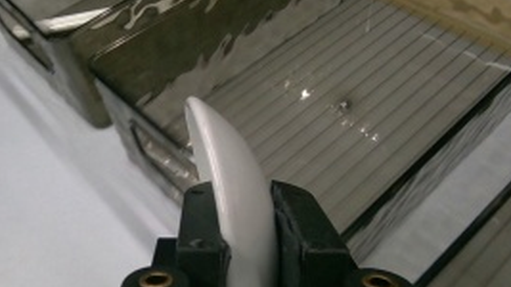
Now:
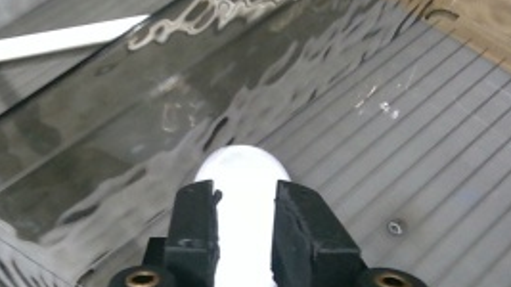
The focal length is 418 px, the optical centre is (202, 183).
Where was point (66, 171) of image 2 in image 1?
[136, 46]
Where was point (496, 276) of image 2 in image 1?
[409, 125]
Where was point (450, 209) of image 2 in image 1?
[380, 93]
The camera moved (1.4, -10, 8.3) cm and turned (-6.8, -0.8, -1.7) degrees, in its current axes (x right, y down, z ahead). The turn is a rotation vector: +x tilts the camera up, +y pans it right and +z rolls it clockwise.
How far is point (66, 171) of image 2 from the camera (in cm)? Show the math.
In image 1: (136, 46)
Lens distortion: small
With the camera's turn undone = (136, 46) rotated by (6.8, 0.8, 1.7) degrees = (144, -13)
Shift in y = -13 - 171 = -184 px
Pixels from centre = -13 - 183 = -196 px
Depth = (focal length × move down - pixels from centre × move ahead) / shift = (418 × (-10) - (-196) × 8.3) / (-184) = (-4180 - (-1626.8)) / (-184) = -2553.2 / (-184) = 13.9 cm
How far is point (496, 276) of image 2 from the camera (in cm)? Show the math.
In image 1: (409, 125)
Lens distortion: small
With the camera's turn undone = (409, 125) rotated by (6.8, 0.8, 1.7) degrees = (424, 79)
Shift in y = 79 - 276 = -197 px
Pixels from centre = 79 - 183 = -104 px
Depth = (focal length × move down - pixels from centre × move ahead) / shift = (418 × (-10) - (-104) × 8.3) / (-197) = (-4180 - (-863.2)) / (-197) = -3316.8 / (-197) = 16.8 cm
